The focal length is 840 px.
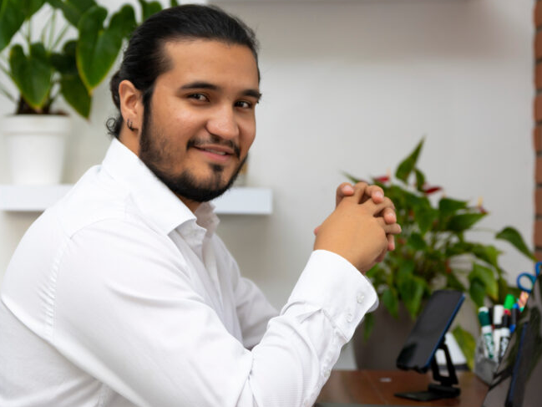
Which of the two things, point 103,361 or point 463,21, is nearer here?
point 103,361

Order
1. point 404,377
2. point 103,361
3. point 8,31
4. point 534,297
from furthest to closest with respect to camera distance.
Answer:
1. point 8,31
2. point 404,377
3. point 534,297
4. point 103,361

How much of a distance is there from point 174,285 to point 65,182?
4.84 feet

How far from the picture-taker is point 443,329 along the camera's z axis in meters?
1.58

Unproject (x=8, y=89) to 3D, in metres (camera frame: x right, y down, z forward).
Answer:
(-0.78, -0.34, 2.47)

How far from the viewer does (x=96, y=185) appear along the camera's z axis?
1251mm

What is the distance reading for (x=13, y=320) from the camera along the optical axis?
1.18 meters

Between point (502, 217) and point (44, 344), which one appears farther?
point (502, 217)

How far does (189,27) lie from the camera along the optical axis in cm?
129

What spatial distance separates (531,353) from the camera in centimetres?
134

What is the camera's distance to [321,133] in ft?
8.22

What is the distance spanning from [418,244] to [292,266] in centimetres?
49

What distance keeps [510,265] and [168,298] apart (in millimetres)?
1637

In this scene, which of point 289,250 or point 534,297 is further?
point 289,250

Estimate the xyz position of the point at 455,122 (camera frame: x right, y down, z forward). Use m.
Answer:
(0.55, -0.24, 2.50)

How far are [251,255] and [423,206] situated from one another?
0.59 meters

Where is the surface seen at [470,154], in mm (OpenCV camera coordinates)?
(591, -146, 2498)

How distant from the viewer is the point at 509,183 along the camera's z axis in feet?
8.19

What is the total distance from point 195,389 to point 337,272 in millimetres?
268

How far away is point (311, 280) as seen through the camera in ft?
3.84

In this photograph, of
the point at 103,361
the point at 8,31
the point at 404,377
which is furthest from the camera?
the point at 8,31

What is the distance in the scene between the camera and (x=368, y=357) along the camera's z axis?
2.22 m

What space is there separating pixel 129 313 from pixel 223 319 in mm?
365
